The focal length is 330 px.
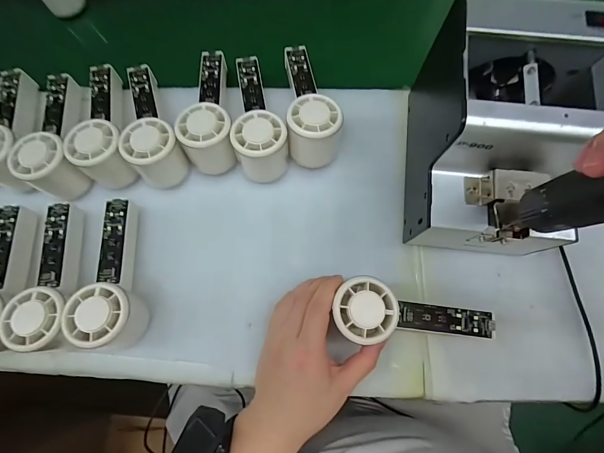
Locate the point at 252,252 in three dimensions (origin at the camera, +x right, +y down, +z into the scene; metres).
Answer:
(-0.055, 0.029, 0.367)

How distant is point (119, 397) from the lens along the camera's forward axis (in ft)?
2.310

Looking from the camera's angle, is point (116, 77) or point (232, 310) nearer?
point (232, 310)

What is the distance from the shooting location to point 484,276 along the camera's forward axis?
1.135 feet

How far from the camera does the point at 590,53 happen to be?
0.260 m

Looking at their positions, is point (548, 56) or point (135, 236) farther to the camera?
point (135, 236)

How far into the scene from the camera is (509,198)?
0.259m

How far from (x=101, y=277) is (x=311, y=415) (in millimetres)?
233

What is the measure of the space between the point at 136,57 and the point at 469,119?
58.1 centimetres

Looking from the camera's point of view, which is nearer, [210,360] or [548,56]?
[548,56]

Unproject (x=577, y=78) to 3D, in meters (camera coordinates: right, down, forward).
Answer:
(0.235, -0.126, 0.282)

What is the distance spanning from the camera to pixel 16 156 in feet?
1.104

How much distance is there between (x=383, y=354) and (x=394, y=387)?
3.2 cm

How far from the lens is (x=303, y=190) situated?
0.382m

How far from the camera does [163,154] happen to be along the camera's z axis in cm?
33.5

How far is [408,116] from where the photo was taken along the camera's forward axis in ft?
1.254

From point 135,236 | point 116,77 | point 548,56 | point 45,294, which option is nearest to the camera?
point 548,56

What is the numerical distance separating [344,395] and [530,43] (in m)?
0.325

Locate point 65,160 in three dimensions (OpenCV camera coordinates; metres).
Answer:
(-0.244, -0.068, 0.341)

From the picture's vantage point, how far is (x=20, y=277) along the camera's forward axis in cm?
34.6

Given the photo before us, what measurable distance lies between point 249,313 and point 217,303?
1.40 inches

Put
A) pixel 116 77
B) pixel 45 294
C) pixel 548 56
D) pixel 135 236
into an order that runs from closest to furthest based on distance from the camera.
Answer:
1. pixel 548 56
2. pixel 45 294
3. pixel 135 236
4. pixel 116 77

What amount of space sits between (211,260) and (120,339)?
0.382ft
